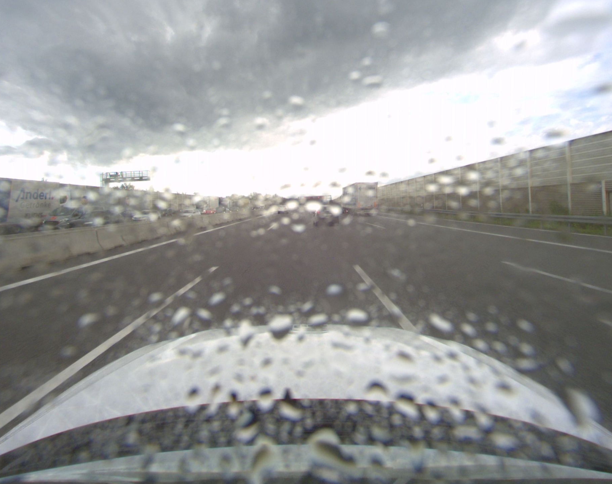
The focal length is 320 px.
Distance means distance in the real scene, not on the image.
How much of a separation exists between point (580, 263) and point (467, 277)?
3.58 m

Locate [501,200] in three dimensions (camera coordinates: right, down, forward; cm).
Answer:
(1880, -403, 3159)

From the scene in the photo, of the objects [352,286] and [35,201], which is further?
[35,201]

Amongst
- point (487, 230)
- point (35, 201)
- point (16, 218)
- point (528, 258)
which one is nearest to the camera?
point (528, 258)

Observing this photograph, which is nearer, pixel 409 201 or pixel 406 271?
pixel 406 271

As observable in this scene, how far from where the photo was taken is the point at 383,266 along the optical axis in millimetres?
7862

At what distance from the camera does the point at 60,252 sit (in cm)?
944

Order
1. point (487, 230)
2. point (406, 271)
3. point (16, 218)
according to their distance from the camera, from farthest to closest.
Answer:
point (16, 218)
point (487, 230)
point (406, 271)

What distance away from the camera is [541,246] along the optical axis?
11.0 m

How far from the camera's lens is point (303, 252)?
34.7 feet

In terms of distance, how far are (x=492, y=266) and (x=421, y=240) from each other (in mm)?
5529

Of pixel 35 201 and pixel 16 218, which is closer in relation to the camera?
pixel 16 218

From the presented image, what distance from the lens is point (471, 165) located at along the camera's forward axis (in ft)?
121

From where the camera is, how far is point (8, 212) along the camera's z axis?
72.5ft

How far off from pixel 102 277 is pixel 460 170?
40.7m

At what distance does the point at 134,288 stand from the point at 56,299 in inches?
47.0

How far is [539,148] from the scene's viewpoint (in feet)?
85.6

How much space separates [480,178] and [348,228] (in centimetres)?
2249

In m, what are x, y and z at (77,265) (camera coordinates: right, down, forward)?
(-6.18, 0.60, 8.71)

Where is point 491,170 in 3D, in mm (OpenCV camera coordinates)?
(18822, -7270, 32924)

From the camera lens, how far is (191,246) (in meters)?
12.4

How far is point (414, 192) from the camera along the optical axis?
2213 inches

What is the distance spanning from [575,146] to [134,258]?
2822 cm
